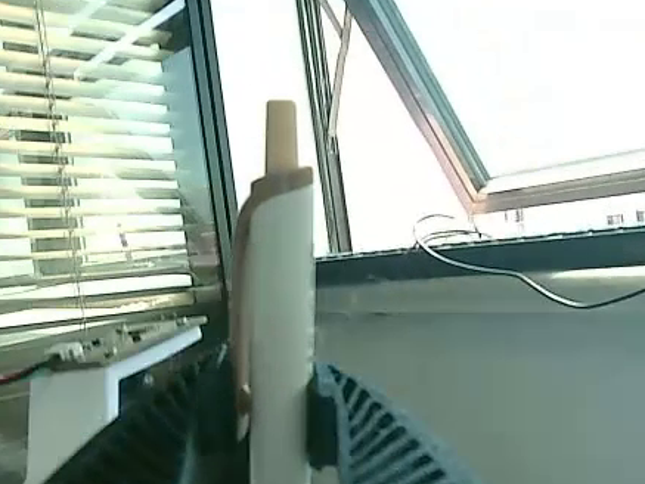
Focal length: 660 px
Q1. How far away from the viewer does the spot at pixel (x=152, y=28) sit?
A1. 74.6 centimeters.

Q2. Which one's further back, the spot at pixel (x=5, y=171) or the spot at pixel (x=313, y=16)?
A2. The spot at pixel (x=313, y=16).

Q3. Estimate, in the real 3D scene, the distance from the spot at pixel (x=313, y=16) to the spot at pixel (x=152, y=28).
A3. 22.1 centimeters.

Q4. Could you tell me how far apart the spot at pixel (x=5, y=171) and the spot at pixel (x=145, y=15) really are?
A4. 23.8 centimeters.

Q5. Give the depth of the spot at pixel (x=571, y=410) relative to the camera.
A5. 48.3 centimeters.

Q6. For this image, determine the depth of the spot at pixel (x=145, y=15).
A6. 74.0 centimeters.

Q7. In this picture, how far from the camera is the spot at pixel (x=183, y=313)?
A7. 74.6 centimeters.

Q8. Camera-to-spot at pixel (x=300, y=400) range?
A8. 11.7 centimeters.

